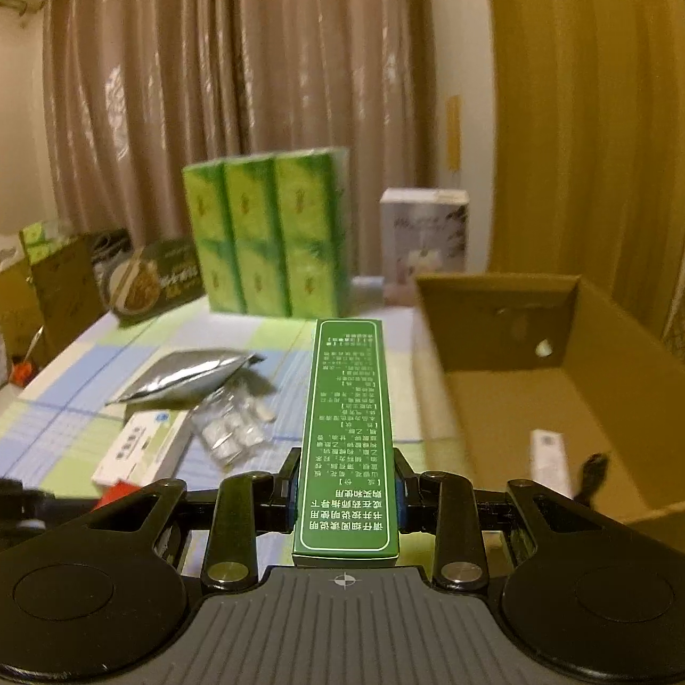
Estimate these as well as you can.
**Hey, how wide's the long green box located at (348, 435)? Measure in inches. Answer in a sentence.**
The real-world width of the long green box located at (348, 435) is close to 1.0 inches.

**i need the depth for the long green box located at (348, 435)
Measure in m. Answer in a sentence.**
From where the picture was taken, the long green box located at (348, 435) is about 0.118 metres away.

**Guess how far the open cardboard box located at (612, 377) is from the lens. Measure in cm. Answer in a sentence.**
The open cardboard box located at (612, 377) appears at a camera distance of 35.3 centimetres.

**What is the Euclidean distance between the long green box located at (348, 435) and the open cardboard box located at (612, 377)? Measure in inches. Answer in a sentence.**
Measured in 3D, the distance from the long green box located at (348, 435) to the open cardboard box located at (612, 377) is 14.5 inches.

